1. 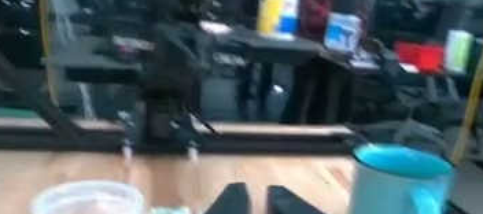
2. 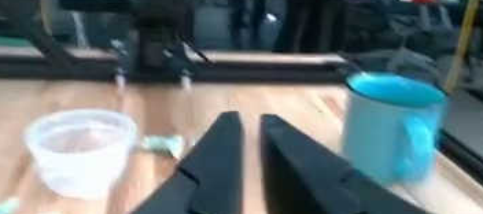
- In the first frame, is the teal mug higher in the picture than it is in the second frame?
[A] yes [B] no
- B
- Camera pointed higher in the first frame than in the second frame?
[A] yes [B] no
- A
